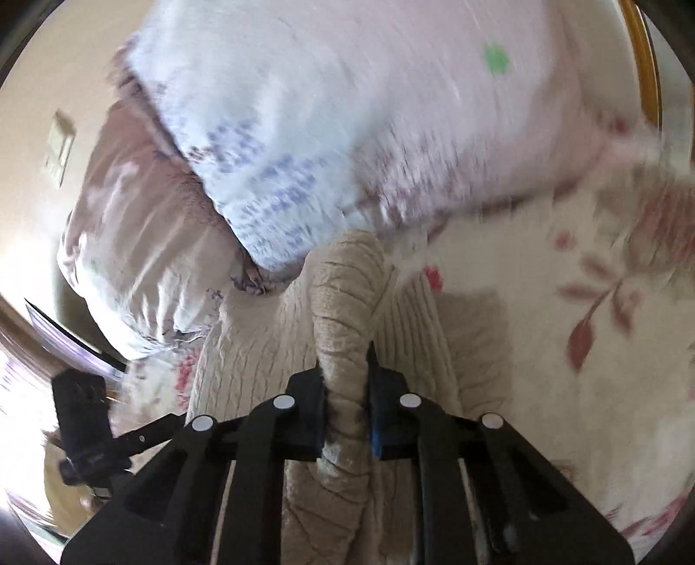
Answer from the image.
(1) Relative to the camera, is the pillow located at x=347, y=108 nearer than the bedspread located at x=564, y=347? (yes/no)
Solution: No
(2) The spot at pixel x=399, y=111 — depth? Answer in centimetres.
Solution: Estimated at 15.1 centimetres.
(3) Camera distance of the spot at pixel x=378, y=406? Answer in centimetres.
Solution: Approximately 7.7 centimetres.
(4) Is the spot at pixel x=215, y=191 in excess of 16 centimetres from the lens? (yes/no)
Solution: Yes
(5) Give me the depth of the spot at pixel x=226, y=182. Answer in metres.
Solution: That's 0.224 metres.
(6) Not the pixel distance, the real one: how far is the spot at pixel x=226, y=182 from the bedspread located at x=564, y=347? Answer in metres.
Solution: Roughly 0.301 metres.
